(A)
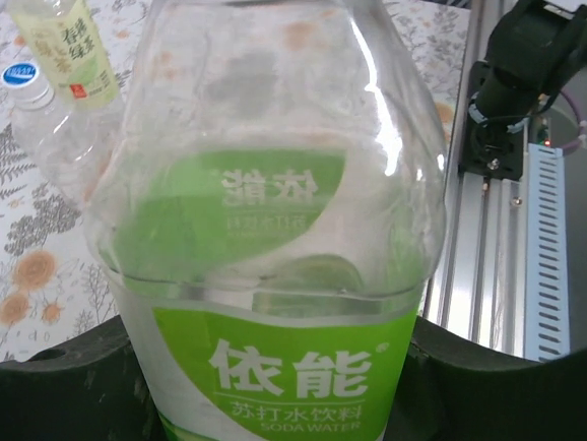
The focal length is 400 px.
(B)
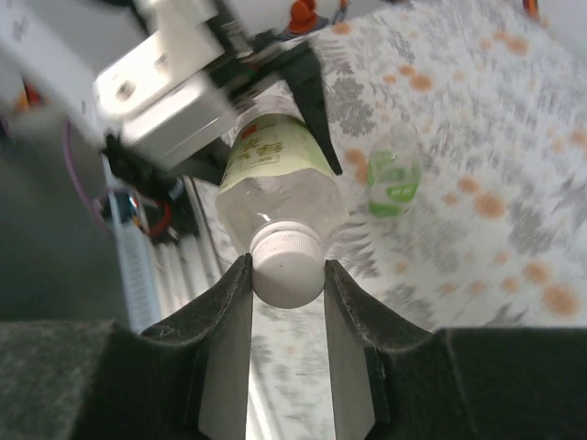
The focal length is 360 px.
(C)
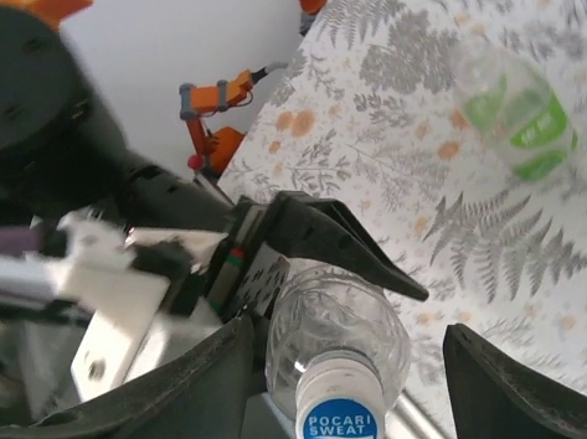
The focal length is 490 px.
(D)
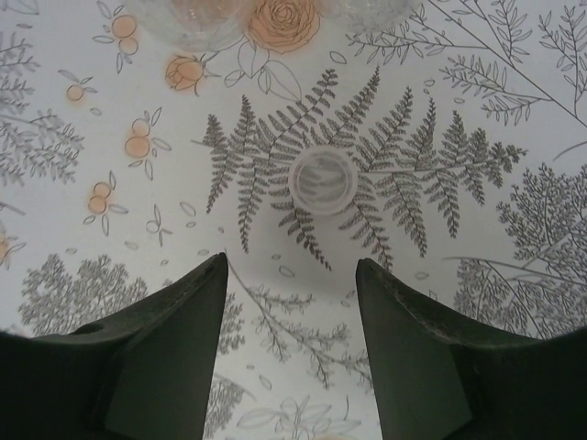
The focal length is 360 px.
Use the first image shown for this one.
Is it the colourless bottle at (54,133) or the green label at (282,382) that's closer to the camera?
the green label
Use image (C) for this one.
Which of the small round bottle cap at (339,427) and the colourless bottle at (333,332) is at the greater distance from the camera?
the colourless bottle
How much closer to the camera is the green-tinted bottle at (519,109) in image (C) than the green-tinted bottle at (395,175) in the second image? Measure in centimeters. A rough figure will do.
8cm
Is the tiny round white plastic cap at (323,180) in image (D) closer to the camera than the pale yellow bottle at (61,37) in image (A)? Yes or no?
yes
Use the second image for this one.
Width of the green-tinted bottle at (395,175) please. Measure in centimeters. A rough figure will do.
around 6cm
